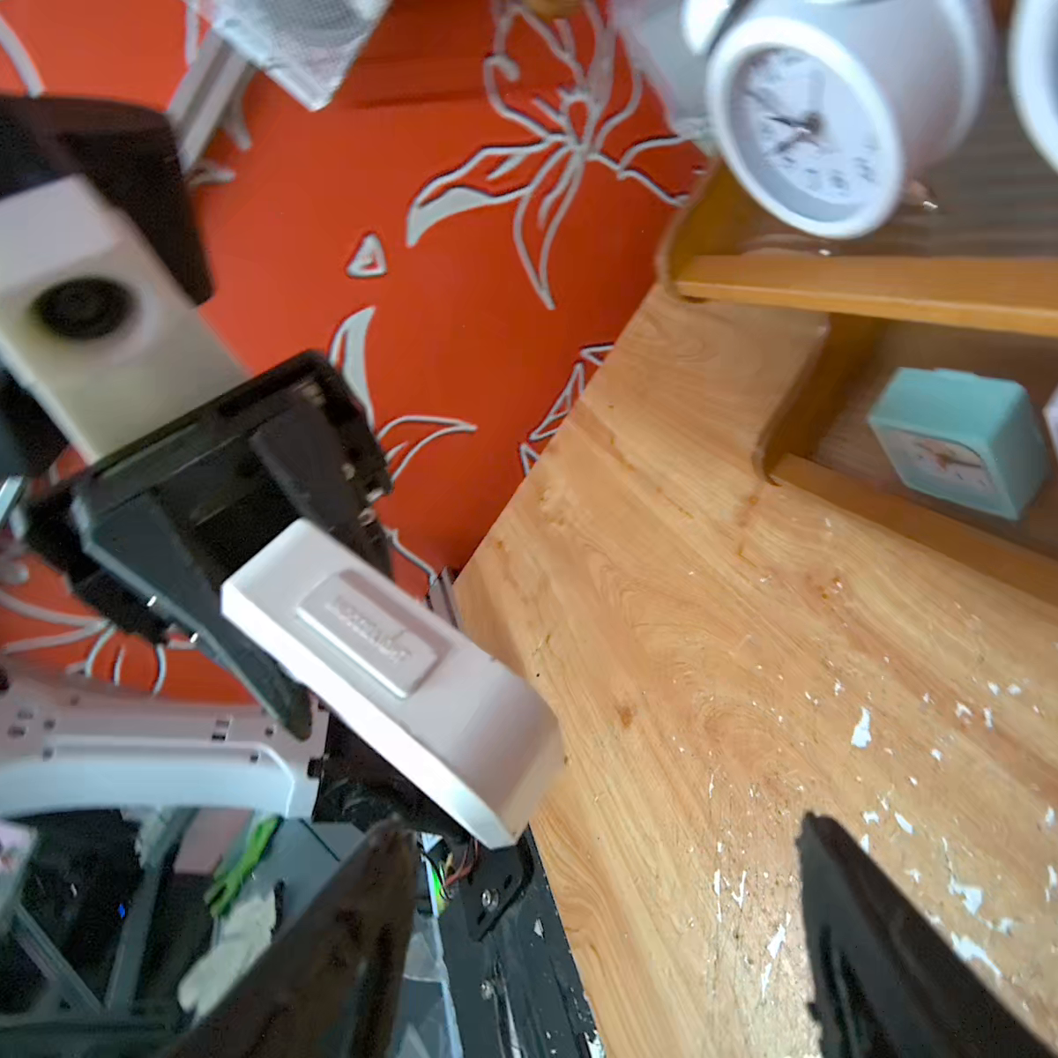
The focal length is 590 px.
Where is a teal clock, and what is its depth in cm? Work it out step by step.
Position in the image: (952, 424)
Edges: (942, 498), (977, 376)
Apparent size = √((977 − 942)² + (498 − 376)²) = 127 px
Real size ≈ 6.1 cm
Distance = focal length × real size / apparent size = 590 × 6.1 / 127 = 28.3 cm
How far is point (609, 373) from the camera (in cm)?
68.2
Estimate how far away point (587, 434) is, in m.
0.66
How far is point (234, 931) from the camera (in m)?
0.75
